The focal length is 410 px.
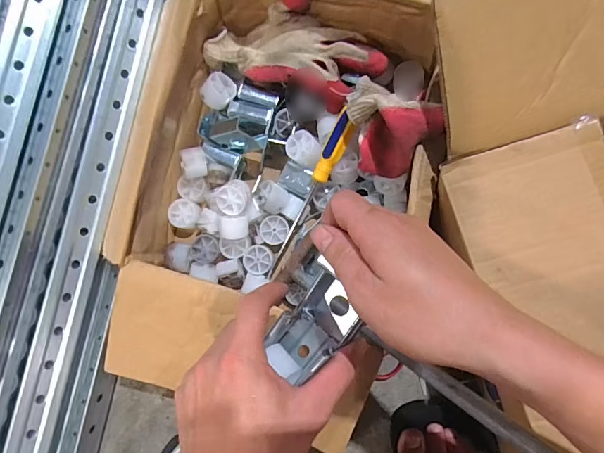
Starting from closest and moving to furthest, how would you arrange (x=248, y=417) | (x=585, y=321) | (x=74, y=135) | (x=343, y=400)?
(x=248, y=417), (x=585, y=321), (x=343, y=400), (x=74, y=135)

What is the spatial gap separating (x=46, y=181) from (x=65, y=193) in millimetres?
23

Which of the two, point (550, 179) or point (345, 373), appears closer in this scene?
point (345, 373)

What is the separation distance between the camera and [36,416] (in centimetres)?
42.5

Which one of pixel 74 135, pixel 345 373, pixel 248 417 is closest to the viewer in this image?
pixel 248 417

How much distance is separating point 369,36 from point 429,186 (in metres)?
0.21

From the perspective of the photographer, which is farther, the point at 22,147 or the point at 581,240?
the point at 22,147

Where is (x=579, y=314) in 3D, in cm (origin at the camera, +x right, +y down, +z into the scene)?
(22.4, 7.1, 33.1)

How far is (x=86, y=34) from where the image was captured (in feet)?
1.43

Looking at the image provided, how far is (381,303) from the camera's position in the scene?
0.22 m

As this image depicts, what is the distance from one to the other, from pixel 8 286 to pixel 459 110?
0.46m

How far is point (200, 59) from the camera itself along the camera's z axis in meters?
0.49

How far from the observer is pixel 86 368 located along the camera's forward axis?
465mm

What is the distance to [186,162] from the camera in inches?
18.31

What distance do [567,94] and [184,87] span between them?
1.257 feet

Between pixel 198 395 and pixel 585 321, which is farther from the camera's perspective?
pixel 585 321

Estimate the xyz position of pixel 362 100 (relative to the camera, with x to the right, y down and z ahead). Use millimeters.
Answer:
(59, -123, 399)

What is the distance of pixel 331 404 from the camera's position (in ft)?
0.85

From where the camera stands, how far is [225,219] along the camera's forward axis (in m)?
0.46

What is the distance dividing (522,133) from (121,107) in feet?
1.35

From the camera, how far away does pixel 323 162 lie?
45.0 cm

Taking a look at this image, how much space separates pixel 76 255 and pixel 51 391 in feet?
0.47
